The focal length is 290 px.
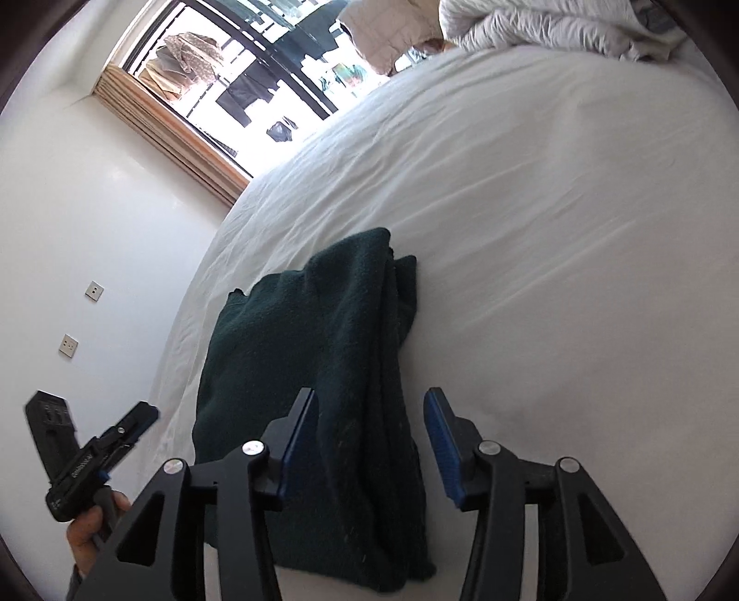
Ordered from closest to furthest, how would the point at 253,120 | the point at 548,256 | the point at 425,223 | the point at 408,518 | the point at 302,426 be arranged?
the point at 302,426, the point at 408,518, the point at 548,256, the point at 425,223, the point at 253,120

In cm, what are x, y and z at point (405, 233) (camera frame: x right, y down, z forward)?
(3.3, -8.6, 26.7)

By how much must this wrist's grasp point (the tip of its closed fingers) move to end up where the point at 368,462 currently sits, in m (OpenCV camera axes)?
(-0.002, 0.035, 0.001)

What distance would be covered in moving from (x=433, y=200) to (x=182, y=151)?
2.332 m

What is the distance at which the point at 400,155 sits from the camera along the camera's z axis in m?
0.376

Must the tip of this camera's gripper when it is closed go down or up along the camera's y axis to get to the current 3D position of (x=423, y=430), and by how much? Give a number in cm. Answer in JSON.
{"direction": "down", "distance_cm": 3.0}

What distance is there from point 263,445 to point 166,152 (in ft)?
8.306

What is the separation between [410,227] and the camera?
0.267 metres

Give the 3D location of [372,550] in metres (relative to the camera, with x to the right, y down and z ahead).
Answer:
(0.001, 0.114, 0.105)

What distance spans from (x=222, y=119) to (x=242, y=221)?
2982 mm

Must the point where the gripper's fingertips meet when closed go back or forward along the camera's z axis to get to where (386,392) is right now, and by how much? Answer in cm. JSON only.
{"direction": "forward", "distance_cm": 2.5}

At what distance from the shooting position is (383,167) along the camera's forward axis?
384 mm

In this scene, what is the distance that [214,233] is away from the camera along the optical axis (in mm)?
1837

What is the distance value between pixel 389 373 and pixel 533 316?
97mm

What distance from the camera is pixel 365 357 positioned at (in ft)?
0.530

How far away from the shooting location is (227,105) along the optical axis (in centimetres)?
230.3

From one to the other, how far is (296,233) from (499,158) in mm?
323

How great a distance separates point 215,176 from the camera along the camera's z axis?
1.798 meters

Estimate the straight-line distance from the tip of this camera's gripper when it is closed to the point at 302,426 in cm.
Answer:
4.4

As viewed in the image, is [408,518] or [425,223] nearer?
[408,518]

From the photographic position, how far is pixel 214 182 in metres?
1.830

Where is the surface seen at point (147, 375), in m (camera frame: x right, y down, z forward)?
(-1.158, 0.282, 1.102)

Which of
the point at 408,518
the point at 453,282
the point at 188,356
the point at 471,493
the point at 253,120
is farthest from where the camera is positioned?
the point at 253,120

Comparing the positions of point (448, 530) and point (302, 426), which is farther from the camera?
point (448, 530)

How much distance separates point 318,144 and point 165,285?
4.142ft

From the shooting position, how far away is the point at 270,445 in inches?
3.12

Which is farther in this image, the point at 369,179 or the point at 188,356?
the point at 188,356
